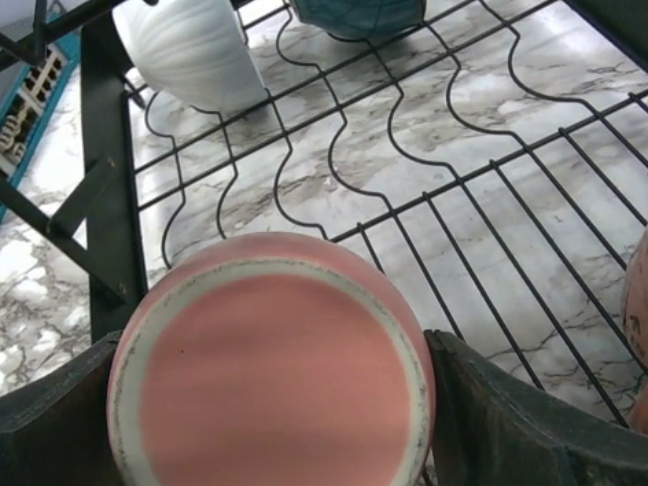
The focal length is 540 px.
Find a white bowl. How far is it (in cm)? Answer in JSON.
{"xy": [184, 44], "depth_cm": 29.9}
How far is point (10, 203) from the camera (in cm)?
21.1
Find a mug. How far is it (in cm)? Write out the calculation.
Position in the image: (269, 401)
Edge pixels: (109, 425), (433, 382)
Size in pixels = √((433 - 109)² + (425 - 382)²) = 327 px
Real size ≈ 6.4 cm
Distance from the camera = focal length × real size / size in pixels = 540 × 6.4 / 327 = 10.6 cm
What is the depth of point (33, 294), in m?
0.363
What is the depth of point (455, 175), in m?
0.290
